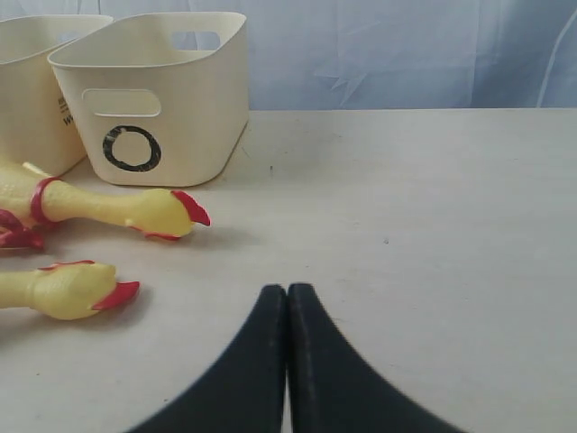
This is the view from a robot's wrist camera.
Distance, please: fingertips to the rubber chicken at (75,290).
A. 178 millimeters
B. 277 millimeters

B. 277 millimeters

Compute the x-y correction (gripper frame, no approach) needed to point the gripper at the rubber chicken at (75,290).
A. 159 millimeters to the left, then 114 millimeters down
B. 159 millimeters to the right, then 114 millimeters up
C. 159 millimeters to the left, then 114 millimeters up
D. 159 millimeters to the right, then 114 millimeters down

A. 159 millimeters to the left, then 114 millimeters down

